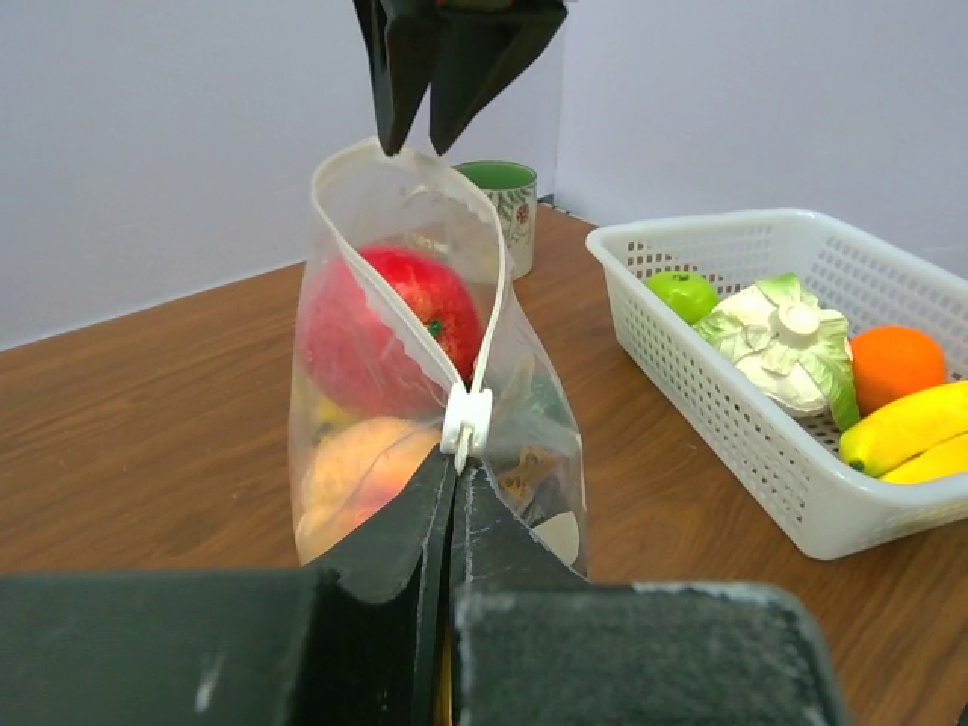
Measured across, the orange located at <899, 362> comes to 0.066m.
From the viewpoint of this photo, the green apple located at <684, 291> is 0.506m away.
When the orange located at <899, 362> and the mug located at <508, 182> are compared by camera distance, the farther is the mug.
